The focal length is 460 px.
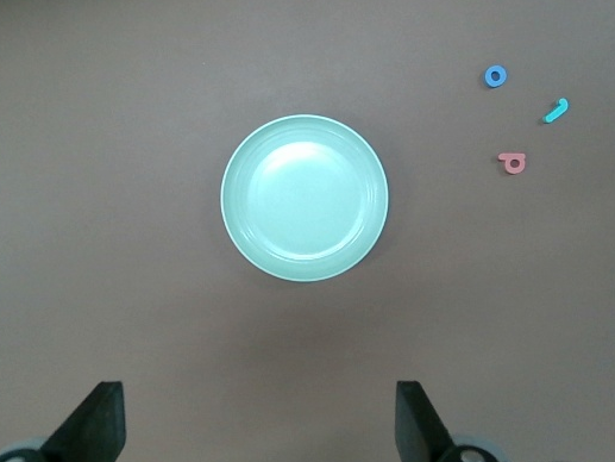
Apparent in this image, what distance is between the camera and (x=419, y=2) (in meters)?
0.541

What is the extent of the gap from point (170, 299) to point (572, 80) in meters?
0.562

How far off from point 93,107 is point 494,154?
1.620 feet

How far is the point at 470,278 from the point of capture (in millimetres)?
586

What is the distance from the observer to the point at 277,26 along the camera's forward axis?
54.2 centimetres

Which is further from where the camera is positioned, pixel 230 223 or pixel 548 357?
pixel 548 357

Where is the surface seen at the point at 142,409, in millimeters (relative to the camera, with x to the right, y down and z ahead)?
(-217, 233, 601)

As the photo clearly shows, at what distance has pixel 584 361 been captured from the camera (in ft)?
1.979

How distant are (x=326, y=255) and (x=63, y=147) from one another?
1.153 ft

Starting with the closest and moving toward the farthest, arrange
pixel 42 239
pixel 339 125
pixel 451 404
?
pixel 339 125, pixel 42 239, pixel 451 404

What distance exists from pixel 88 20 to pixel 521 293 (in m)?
0.630

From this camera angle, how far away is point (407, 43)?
1.796ft

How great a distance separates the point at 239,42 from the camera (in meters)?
0.543

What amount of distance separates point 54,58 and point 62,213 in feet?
0.622

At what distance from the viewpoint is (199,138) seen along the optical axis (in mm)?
557

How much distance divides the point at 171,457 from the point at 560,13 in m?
0.740

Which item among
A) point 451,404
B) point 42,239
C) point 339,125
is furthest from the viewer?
point 451,404

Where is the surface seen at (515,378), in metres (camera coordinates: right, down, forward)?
(0.267, 0.188, 0.604)

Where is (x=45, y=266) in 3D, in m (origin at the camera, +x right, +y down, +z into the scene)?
(-0.334, 0.045, 0.574)

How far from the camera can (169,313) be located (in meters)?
0.584

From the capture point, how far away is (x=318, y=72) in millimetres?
550

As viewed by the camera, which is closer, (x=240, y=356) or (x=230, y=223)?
(x=230, y=223)

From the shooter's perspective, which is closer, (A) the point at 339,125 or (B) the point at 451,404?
(A) the point at 339,125
